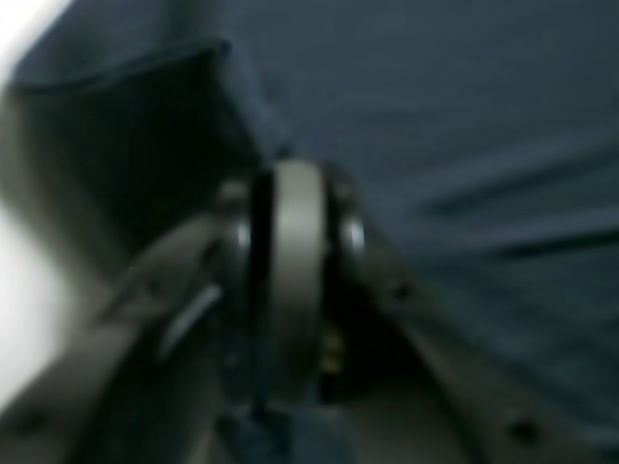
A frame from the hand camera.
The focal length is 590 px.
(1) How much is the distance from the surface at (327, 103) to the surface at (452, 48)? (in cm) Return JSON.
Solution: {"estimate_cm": 5.9}
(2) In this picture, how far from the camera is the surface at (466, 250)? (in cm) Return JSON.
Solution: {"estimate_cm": 23.5}
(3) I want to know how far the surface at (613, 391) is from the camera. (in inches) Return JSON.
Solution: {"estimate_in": 10.0}
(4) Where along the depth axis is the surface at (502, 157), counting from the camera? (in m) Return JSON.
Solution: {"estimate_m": 0.243}
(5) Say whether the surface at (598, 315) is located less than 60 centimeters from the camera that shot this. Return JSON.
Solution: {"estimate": true}
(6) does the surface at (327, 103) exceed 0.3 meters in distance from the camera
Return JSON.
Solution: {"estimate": false}
